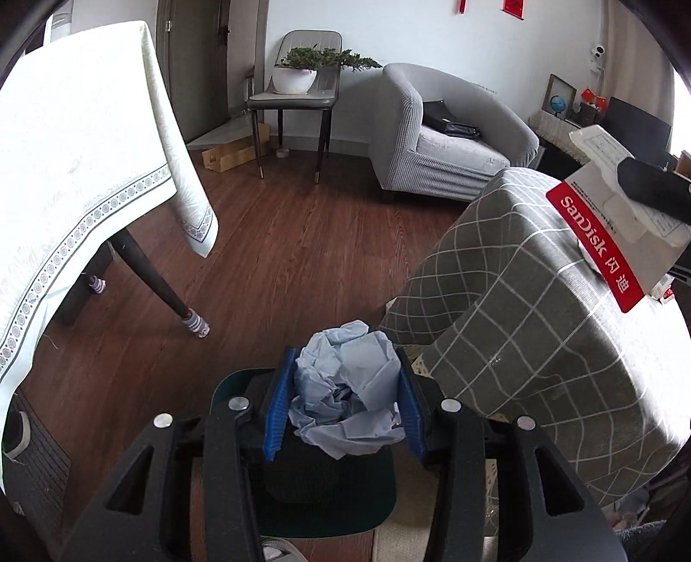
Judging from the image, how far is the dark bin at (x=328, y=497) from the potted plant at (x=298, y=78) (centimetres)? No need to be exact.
150 centimeters
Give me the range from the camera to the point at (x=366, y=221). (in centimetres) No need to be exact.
106 centimeters
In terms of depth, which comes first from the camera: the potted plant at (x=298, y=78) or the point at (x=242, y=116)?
The potted plant at (x=298, y=78)
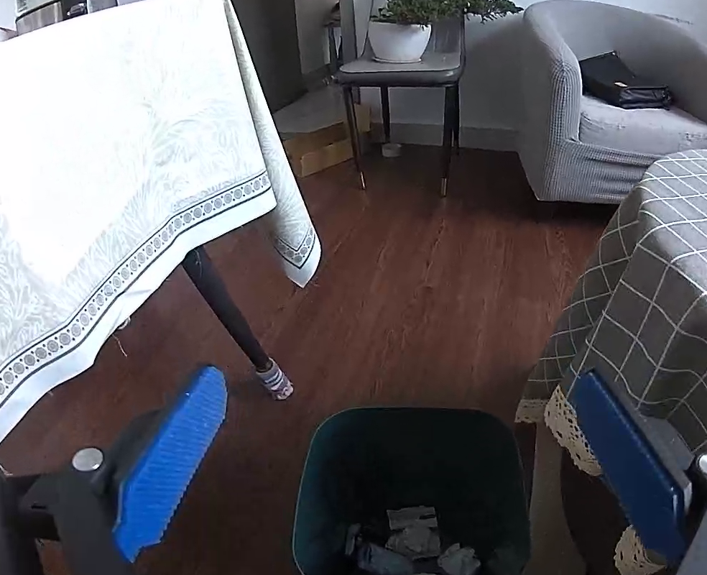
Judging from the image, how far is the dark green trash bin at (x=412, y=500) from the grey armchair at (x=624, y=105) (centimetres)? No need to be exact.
121 centimeters
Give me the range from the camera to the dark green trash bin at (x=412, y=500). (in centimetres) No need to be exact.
62 centimeters
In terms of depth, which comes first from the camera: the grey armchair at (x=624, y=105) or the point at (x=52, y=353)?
The point at (x=52, y=353)
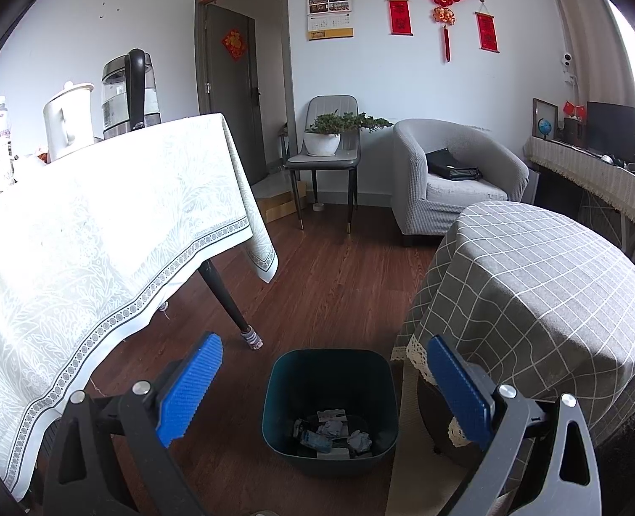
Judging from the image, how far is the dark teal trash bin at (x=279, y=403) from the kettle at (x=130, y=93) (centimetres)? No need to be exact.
69 centimeters
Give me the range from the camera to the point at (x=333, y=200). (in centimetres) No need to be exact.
193 centimeters
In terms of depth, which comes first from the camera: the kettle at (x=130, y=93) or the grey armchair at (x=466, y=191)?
The kettle
